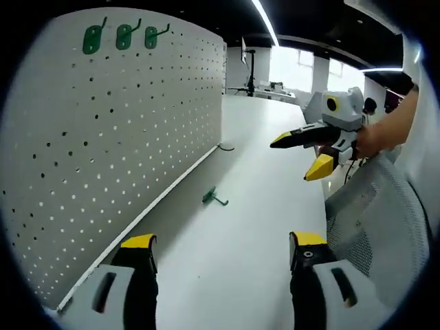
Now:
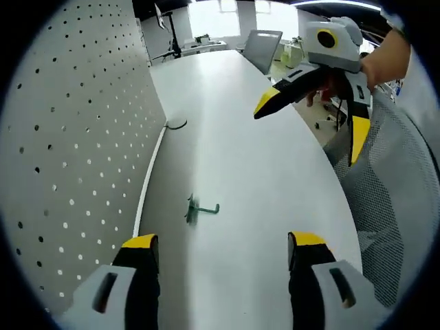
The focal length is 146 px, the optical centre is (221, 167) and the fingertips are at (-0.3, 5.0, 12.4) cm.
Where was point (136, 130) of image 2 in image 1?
[193, 139]
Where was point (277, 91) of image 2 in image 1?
[290, 134]
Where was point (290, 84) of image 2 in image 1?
[300, 133]
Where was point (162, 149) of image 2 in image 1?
[207, 159]
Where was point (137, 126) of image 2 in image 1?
[195, 137]
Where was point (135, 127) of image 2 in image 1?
[193, 137]
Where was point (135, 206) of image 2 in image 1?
[163, 189]
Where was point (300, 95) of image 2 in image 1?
[308, 142]
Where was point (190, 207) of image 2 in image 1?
[209, 194]
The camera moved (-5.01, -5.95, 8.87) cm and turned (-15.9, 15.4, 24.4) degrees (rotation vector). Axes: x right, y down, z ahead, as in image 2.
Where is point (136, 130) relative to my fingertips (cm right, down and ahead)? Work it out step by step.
In image 1: (193, 139)
Lens distortion: too large to triangulate
Depth by eye ≈ 21.8 cm
Right of the camera ≈ -15.0 cm
Down from the camera ≈ -6.5 cm
From the fingertips = (right, down, depth) − fingertips = (-15.0, -6.5, 21.8) − (-0.3, 5.0, 12.4) = (-14.7, -11.5, 9.4) cm
Between the fingers? no
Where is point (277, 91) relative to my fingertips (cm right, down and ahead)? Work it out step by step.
In image 1: (290, 134)
Lens distortion: noticeable, but triangulation still works here
Corrected for the turn = (290, 134) rotated by (15.9, -15.4, -24.4) degrees = (224, 73)
Shift in x = 224 − 277 = -53 px
Pixels from centre = 224 − 221 = 3 px
Depth = (focal length × move right − pixels from centre × move ahead) / shift = (146 × (-5.01) − 3 × 8.87) / (-53) = (-731.46 − 26.61) / (-53) = -758.07 / (-53) = 14.3 cm
Right of the camera ≈ 6.4 cm
Down from the camera ≈ -8.9 cm
From the fingertips = (right, down, depth) − fingertips = (6.4, -8.9, 14.3) − (-0.3, 5.0, 12.4) = (6.7, -13.9, 1.9) cm
Between the fingers? no
